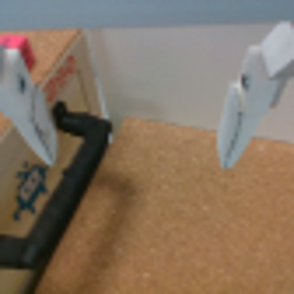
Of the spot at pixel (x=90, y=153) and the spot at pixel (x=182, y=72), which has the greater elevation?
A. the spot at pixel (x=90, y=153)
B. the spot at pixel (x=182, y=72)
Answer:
A
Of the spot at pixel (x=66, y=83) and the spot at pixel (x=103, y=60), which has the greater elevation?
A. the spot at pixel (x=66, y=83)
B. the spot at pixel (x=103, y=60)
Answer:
A
